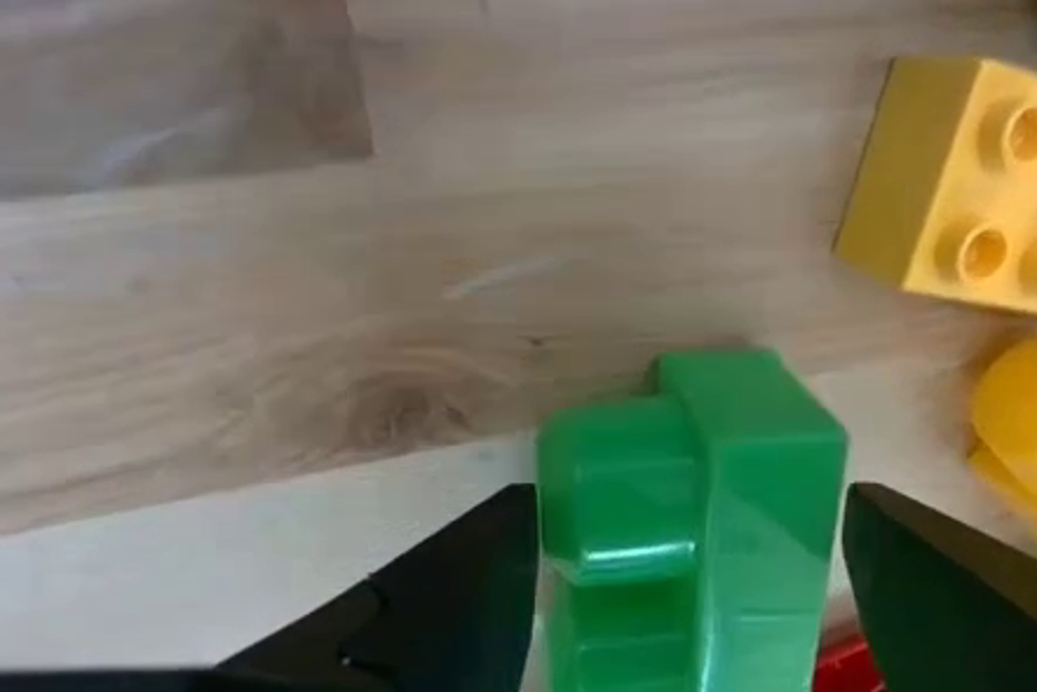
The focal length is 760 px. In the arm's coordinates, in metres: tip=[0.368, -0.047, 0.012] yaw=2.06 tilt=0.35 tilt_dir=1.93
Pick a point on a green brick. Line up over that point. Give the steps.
Green brick: pixel (686, 557)
Going straight down, the gripper lands at: (703, 519)
Offset right in the image ≈ -0.006 m
Offset up in the image ≈ 0.001 m
Image right, in the arm's axes = (cos(yaw), sin(yaw)) = (cos(2.06), sin(2.06)) = (-0.470, 0.883)
Image up, in the arm's axes = (-sin(yaw), cos(yaw)) = (-0.883, -0.470)
Move = offset right × image right + offset up × image up = -0.006 × (-0.470, 0.883) + 0.001 × (-0.883, -0.470) = (0.002, -0.006) m
Goal = tip + move = (0.368, -0.047) + (0.002, -0.006) = (0.370, -0.053) m
Distance to move = √(0.002² + (-0.006)²) = 0.006 m
Already lined up (within 0.02 m)? 0.006 < 0.02, so yes
